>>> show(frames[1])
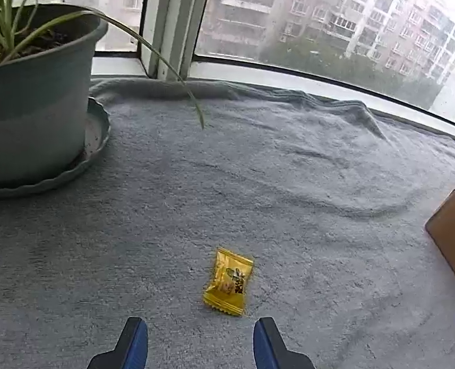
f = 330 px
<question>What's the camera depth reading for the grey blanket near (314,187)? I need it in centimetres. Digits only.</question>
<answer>31.8</answer>
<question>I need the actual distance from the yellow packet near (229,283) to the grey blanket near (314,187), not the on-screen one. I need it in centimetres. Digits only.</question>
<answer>15.6</answer>
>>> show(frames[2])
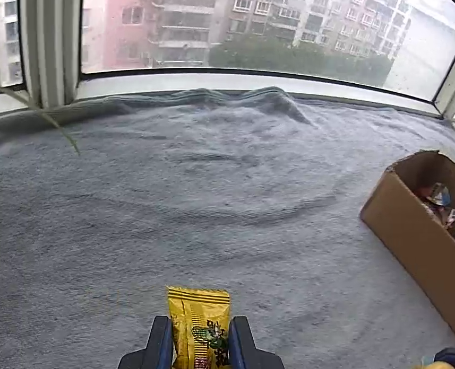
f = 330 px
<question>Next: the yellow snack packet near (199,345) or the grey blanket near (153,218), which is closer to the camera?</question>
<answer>yellow snack packet</answer>
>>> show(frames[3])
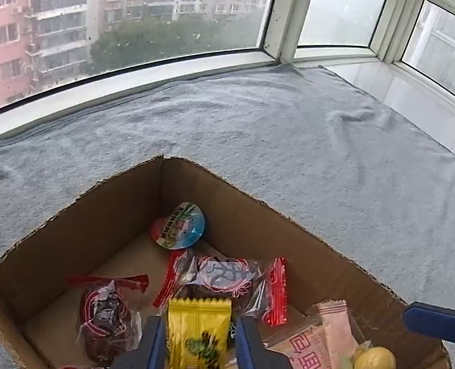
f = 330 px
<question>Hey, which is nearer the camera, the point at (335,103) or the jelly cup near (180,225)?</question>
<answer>jelly cup near (180,225)</answer>
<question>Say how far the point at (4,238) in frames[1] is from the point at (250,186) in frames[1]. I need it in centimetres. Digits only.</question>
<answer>20.6</answer>
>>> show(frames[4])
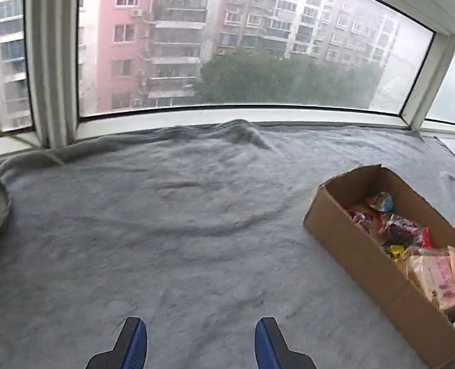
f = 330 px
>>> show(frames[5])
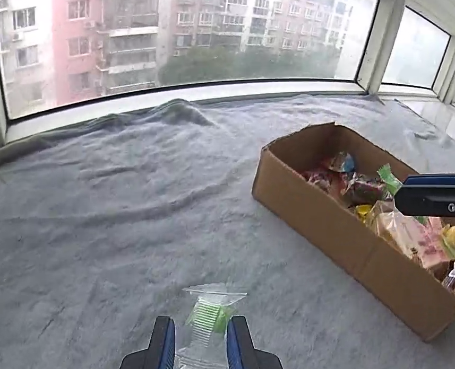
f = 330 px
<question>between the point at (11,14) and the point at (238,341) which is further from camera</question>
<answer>point at (11,14)</answer>
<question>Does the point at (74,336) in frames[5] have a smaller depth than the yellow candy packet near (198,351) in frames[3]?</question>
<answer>No</answer>
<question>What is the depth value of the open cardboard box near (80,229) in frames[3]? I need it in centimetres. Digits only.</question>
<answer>20.0</answer>
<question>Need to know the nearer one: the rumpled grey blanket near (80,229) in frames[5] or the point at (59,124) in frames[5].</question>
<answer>rumpled grey blanket near (80,229) in frames[5]</answer>
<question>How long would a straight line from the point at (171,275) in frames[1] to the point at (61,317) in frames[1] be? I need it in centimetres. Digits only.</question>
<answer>7.7</answer>
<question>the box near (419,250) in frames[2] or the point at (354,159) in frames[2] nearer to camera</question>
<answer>box near (419,250) in frames[2]</answer>
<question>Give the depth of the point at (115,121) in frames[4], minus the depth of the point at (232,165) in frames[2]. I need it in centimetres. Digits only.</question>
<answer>15.6</answer>
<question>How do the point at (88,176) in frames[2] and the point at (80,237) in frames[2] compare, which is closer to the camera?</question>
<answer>point at (80,237) in frames[2]</answer>
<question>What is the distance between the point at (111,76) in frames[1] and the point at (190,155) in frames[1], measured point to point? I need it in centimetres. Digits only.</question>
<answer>15.4</answer>
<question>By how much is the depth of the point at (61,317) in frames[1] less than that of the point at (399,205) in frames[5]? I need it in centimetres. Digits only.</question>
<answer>2.9</answer>
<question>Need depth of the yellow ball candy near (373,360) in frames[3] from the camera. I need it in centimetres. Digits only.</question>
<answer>16.0</answer>
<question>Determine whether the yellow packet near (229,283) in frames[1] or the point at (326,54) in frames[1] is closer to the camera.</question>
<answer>yellow packet near (229,283) in frames[1]</answer>
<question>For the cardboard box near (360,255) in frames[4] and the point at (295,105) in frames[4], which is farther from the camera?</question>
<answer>point at (295,105) in frames[4]</answer>
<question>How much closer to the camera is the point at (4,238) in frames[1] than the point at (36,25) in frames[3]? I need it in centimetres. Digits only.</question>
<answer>12.9</answer>
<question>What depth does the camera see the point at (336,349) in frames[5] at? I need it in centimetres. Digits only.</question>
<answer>22.8</answer>
